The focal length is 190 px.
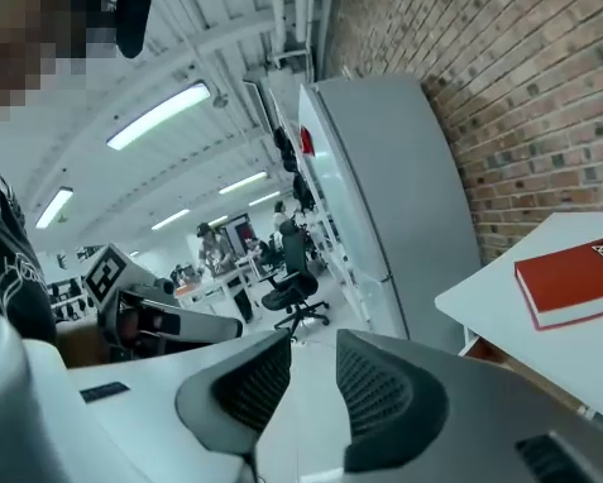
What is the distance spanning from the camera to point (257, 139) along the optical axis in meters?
3.141

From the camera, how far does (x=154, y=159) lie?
2.594m

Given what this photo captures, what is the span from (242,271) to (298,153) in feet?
6.425

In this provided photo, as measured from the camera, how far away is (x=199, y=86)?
4.493 feet

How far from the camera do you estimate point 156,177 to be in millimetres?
3077

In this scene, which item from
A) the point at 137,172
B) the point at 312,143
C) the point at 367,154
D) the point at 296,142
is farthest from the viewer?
the point at 137,172

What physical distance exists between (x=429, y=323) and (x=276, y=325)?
5.508 ft

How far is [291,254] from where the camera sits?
6.812ft

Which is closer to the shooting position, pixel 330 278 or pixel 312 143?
pixel 312 143

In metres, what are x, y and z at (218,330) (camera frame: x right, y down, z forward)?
(-0.086, 0.092, 0.180)

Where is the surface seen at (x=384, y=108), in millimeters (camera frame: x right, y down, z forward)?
(362, -584, 681)

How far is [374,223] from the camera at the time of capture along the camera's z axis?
724 millimetres

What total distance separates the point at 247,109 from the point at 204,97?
1.144 m

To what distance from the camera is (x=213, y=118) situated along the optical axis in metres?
2.371

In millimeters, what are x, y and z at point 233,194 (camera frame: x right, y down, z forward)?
(-1496, -1025, 3968)

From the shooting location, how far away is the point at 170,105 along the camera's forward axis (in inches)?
55.71

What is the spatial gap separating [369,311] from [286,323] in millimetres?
1188

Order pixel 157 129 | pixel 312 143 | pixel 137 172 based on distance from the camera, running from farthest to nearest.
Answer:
pixel 137 172, pixel 157 129, pixel 312 143

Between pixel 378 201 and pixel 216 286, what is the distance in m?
2.073

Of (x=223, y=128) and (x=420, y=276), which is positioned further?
(x=223, y=128)

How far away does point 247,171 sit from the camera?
3.915m

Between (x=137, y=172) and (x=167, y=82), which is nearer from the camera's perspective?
(x=167, y=82)

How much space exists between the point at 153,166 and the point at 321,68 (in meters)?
3.079
